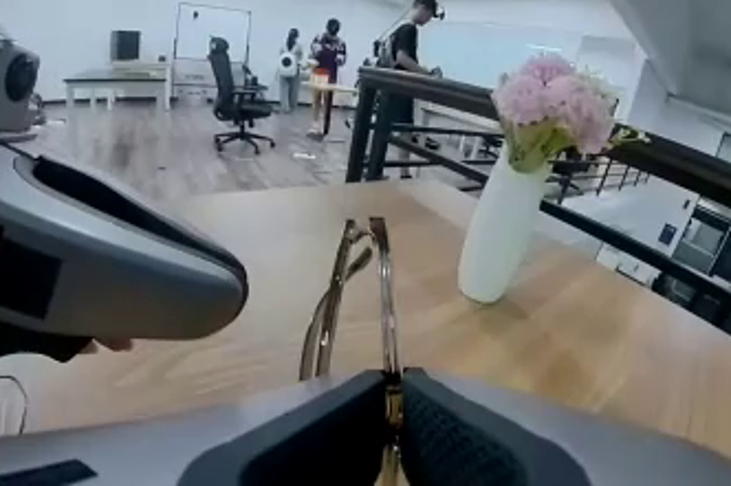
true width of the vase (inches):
3
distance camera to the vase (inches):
14
